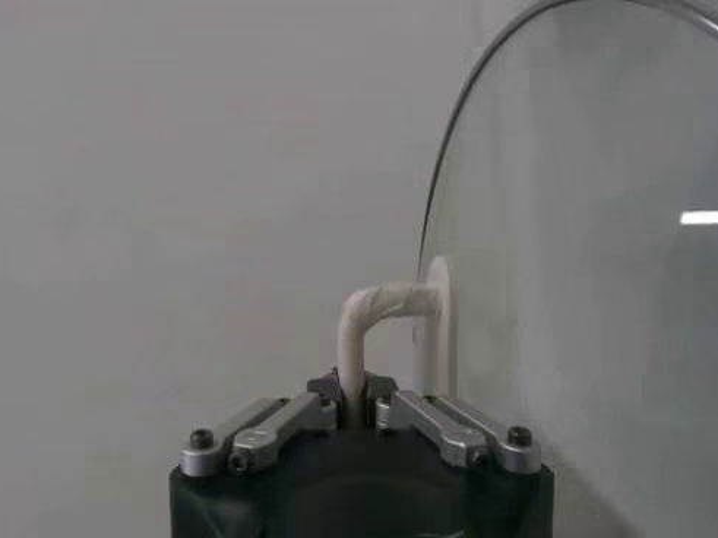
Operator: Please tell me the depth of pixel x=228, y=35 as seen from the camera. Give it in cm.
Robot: 53.3 cm.
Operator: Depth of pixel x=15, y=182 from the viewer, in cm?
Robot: 52.1 cm.
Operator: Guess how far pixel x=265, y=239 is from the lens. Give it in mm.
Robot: 554 mm.
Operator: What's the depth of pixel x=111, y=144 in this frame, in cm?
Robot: 52.9 cm.
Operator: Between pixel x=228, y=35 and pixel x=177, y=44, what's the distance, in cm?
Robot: 5.9 cm.
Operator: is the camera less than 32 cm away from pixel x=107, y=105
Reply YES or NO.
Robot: NO.
